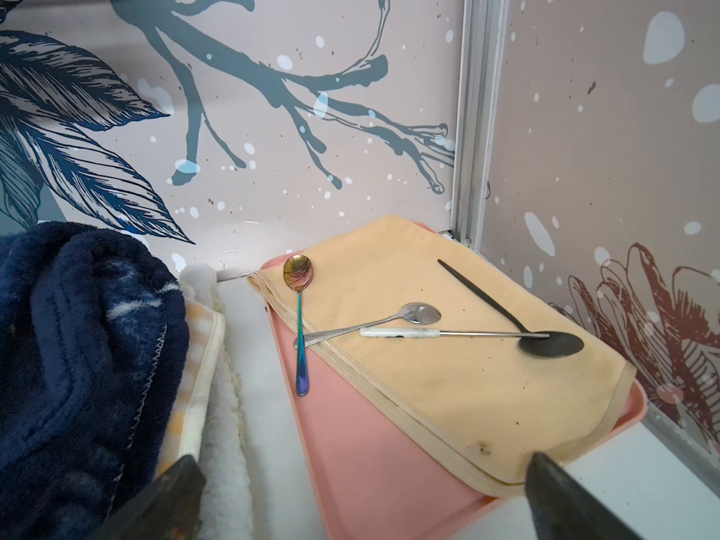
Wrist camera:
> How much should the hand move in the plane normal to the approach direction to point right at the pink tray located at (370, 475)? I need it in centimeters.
0.7 centimeters right, 13.3 centimeters down
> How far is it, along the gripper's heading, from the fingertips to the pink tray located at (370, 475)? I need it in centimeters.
around 9.1 centimeters
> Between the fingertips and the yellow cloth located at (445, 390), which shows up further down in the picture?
the fingertips
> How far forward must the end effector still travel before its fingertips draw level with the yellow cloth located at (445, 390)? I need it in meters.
around 0.154 meters
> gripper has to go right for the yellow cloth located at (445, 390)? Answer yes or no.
yes
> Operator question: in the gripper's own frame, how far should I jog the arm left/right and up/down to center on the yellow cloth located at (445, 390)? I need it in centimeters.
7.4 centimeters right, 11.6 centimeters down
